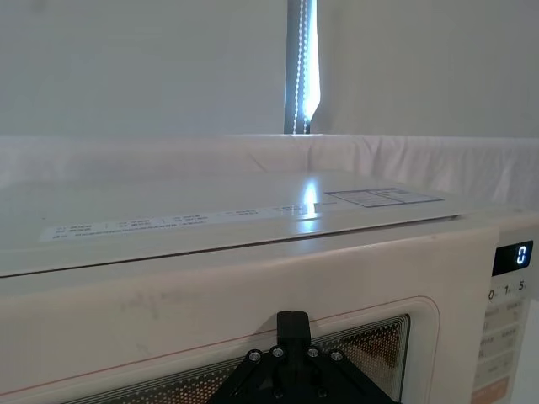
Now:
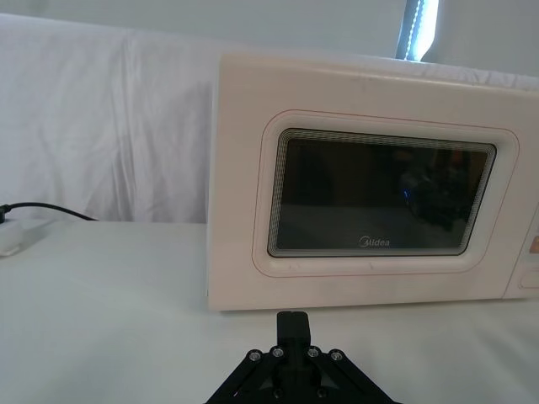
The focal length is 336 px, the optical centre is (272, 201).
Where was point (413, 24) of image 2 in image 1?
[297, 84]
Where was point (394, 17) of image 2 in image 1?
[276, 78]
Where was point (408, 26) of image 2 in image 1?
[292, 86]
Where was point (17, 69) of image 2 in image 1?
out of view
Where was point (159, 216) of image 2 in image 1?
out of view
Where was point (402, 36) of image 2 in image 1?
[287, 97]
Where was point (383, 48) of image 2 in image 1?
[269, 112]
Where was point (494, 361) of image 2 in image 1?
out of view
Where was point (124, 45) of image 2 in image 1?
out of view
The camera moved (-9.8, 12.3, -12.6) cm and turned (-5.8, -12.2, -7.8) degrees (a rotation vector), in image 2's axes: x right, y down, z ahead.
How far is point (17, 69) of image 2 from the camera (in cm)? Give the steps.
In image 1: out of view, so can't triangulate
Estimated depth ≈ 51.8 cm
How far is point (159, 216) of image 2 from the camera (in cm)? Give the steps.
In image 1: out of view, so can't triangulate
Estimated depth ≈ 62.9 cm
